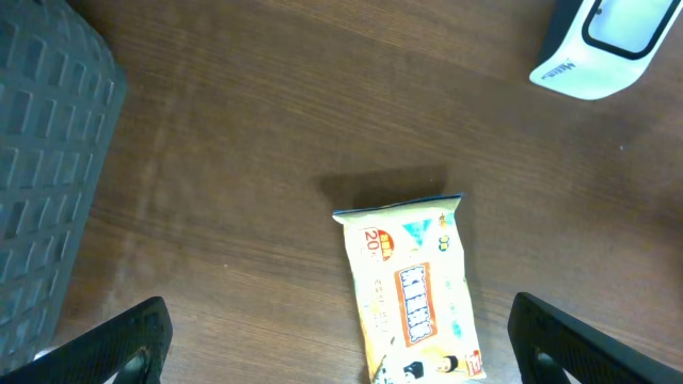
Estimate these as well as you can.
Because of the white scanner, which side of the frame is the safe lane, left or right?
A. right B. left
B.
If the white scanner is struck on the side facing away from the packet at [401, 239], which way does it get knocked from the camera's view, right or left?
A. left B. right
A.
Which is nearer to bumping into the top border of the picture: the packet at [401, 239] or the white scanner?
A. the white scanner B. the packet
A.
